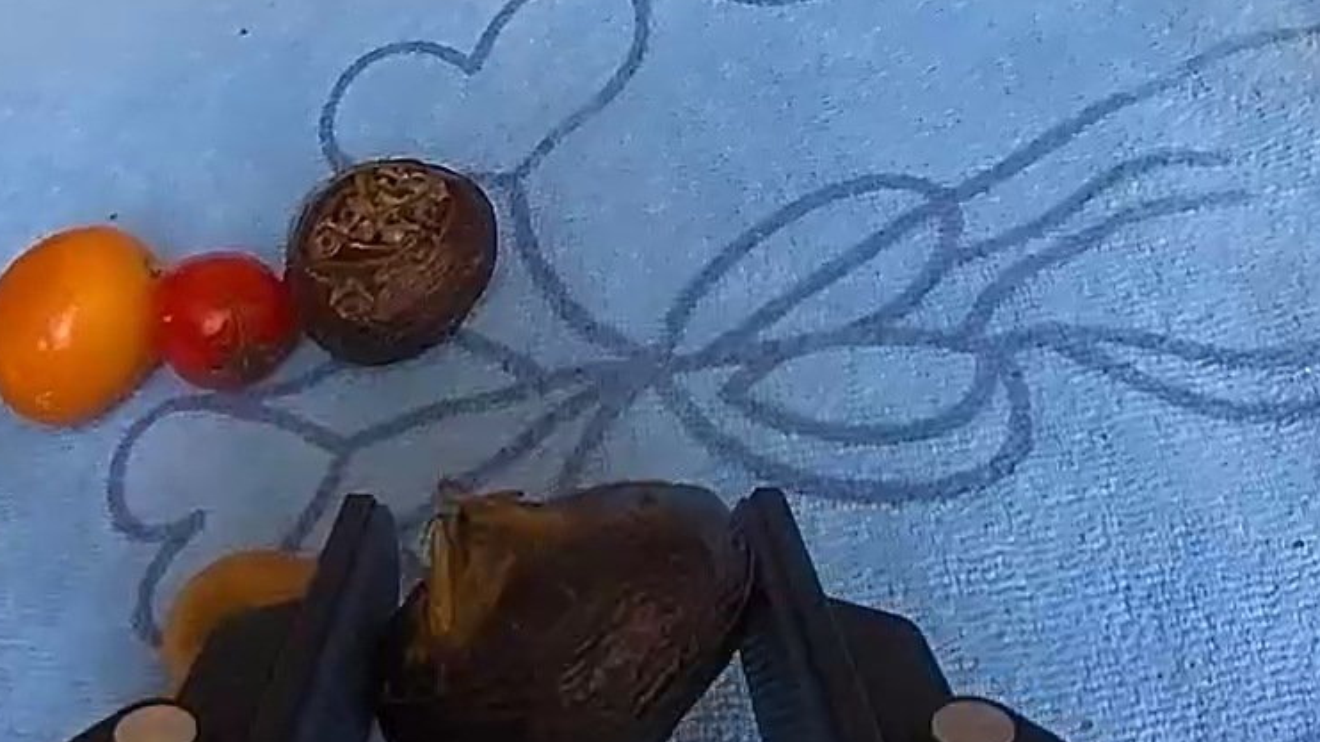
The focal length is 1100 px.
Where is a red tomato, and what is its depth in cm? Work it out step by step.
Location: (221, 310)
Opposite edges: (228, 251), (228, 387)
Span in the image = 387 - 251 = 136 px
Actual span: about 2.5 cm
Distance from the camera = focal length * actual span / span in the image = 1100 * 2.5 / 136 = 20.2 cm
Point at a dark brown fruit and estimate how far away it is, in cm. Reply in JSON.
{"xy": [548, 646], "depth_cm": 9.3}
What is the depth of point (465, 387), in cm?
18.7
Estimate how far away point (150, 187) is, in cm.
25.1
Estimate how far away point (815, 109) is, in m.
0.21
